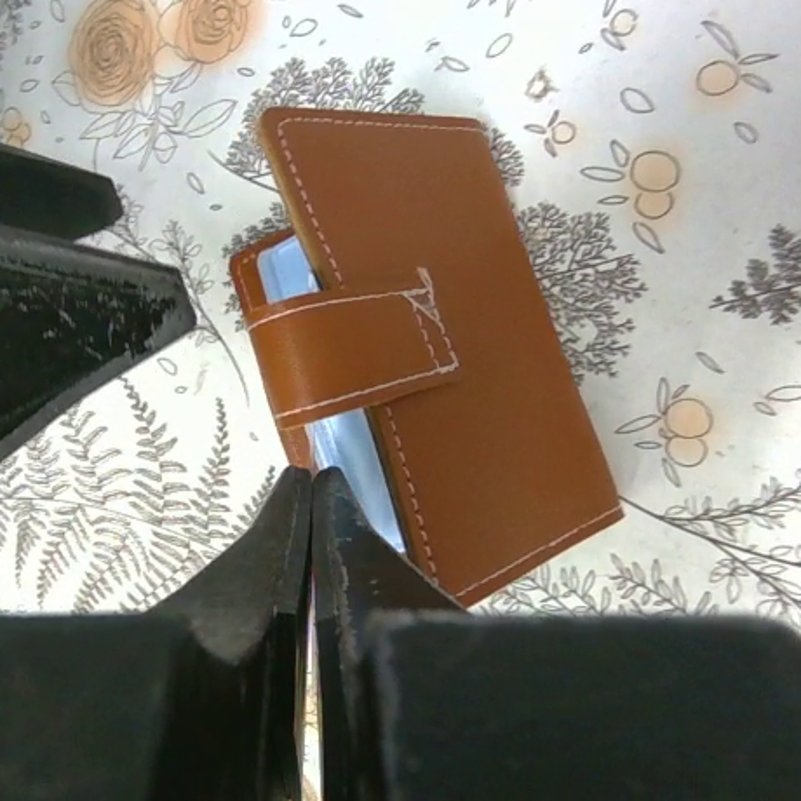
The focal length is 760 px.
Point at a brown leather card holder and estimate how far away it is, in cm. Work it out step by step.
Position in the image: (425, 347)
Edge pixels: (319, 110), (494, 589)
Apparent size = sqrt((494 - 319)^2 + (589 - 110)^2) = 510 px
True size ≈ 10.3 cm
Distance from the camera = focal length * true size / apparent size = 760 * 10.3 / 510 = 15.3 cm
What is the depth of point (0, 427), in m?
0.141
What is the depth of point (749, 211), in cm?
17.2
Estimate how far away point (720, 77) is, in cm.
17.3
